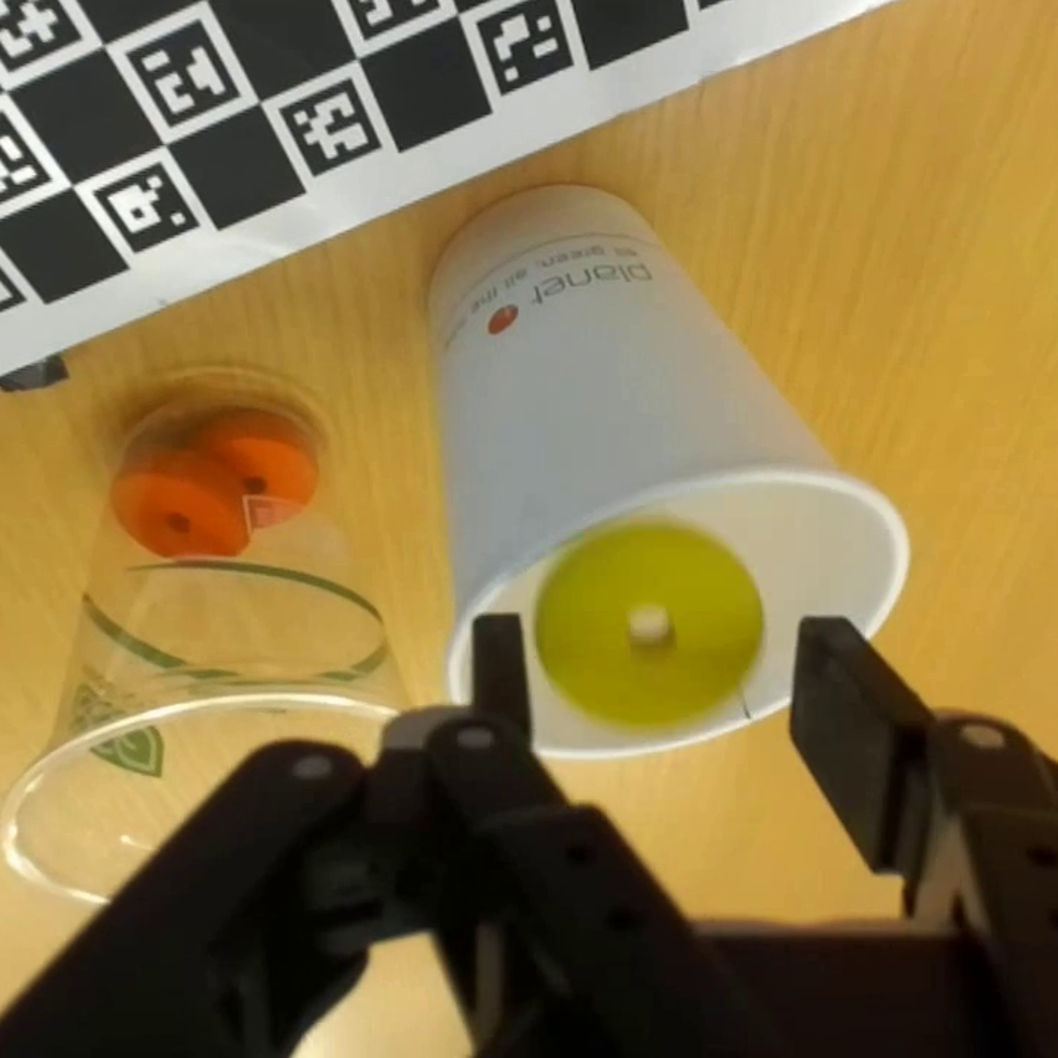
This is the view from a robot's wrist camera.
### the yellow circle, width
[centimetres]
About 3.9 cm across.

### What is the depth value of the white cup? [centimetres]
The camera is 19.2 cm from the white cup.

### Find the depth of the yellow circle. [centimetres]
I'd say 18.5 cm.

